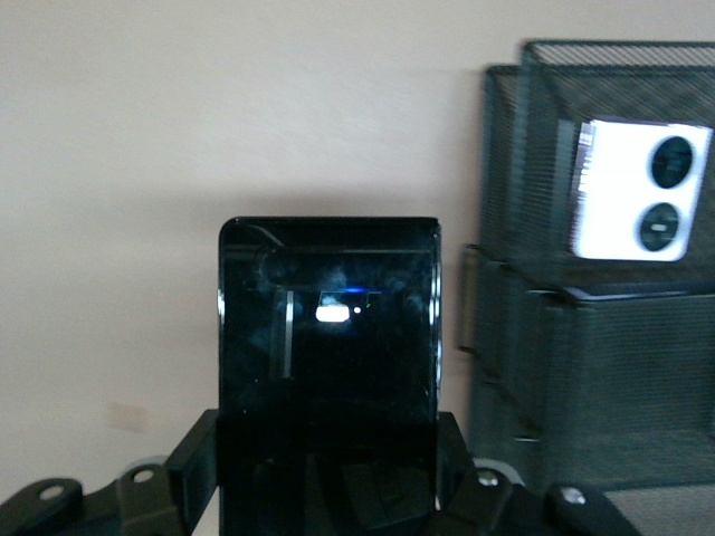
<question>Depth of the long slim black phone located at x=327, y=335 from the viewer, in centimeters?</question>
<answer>13.7 cm.</answer>
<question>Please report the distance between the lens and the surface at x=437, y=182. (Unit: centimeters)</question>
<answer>33.8 cm.</answer>
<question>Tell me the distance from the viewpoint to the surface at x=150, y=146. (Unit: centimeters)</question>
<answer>31.2 cm.</answer>
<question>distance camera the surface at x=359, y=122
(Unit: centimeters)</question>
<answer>32.2 cm.</answer>
